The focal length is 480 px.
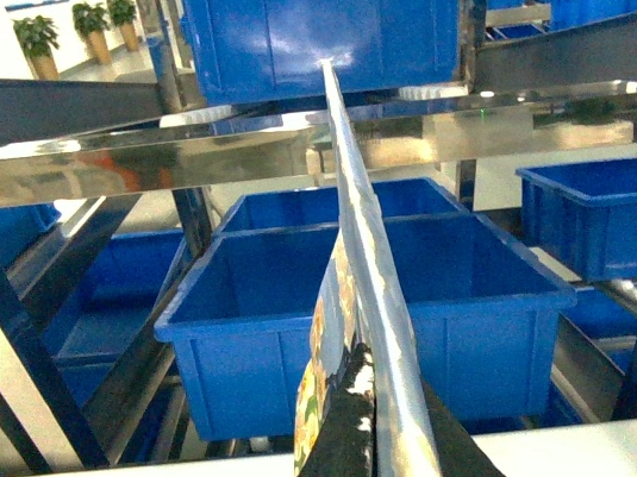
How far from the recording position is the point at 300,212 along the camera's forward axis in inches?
45.82

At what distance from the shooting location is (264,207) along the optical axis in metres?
1.166

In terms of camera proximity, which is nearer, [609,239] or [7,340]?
[7,340]

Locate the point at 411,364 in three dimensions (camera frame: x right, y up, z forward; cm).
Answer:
(1.5, -2.1, 7.8)

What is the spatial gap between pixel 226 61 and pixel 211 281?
1.056 feet

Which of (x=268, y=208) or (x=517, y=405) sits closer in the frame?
(x=517, y=405)

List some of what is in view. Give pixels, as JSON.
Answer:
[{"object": "flower gift bag", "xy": [358, 255]}]

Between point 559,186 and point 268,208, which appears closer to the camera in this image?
point 559,186

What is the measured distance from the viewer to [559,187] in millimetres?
942

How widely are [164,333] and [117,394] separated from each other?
0.728ft

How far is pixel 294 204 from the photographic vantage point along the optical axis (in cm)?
116.1

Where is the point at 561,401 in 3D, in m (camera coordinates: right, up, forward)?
(0.351, -0.237, 0.675)

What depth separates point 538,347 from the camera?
547 millimetres

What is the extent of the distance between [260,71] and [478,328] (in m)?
0.415

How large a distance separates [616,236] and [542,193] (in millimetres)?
186

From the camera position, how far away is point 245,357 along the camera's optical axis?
1.820 feet

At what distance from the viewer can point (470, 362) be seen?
55.4 cm

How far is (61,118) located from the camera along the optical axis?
645 millimetres
